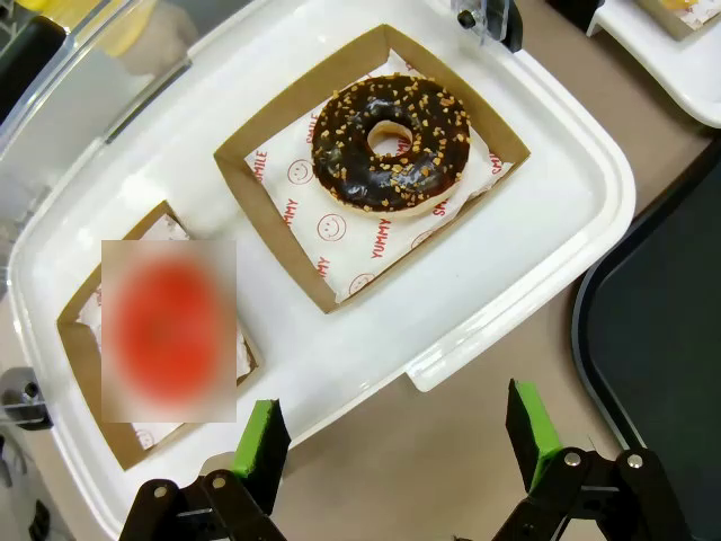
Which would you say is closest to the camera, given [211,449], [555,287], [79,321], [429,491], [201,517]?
[201,517]

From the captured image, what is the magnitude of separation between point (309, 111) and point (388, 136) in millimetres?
61

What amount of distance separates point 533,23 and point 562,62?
0.138 ft

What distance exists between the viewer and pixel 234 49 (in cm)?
28.8

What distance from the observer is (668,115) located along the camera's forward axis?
0.218 meters

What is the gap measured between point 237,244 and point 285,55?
0.498 ft

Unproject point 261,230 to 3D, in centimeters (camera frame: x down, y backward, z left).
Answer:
(-2.7, -23.4, 5.8)

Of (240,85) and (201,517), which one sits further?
(240,85)

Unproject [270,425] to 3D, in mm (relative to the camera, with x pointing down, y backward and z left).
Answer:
(48, -125, 29)

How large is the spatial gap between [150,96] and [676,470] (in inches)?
18.88

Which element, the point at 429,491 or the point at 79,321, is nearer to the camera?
the point at 429,491

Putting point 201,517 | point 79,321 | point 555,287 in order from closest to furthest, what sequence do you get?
point 201,517 < point 555,287 < point 79,321

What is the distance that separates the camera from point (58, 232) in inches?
12.17

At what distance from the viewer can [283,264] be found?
0.227m

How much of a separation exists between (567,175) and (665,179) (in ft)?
0.258

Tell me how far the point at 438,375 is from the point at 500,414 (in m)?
0.051

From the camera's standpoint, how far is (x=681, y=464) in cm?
18.9

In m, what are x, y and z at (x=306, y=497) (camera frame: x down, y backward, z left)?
(0.143, -0.237, 0.035)

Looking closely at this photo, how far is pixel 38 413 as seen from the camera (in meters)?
0.244

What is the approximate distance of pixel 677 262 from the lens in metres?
0.208

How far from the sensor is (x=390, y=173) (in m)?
0.213

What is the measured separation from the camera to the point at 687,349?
19.9cm

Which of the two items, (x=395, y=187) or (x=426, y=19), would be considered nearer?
(x=395, y=187)
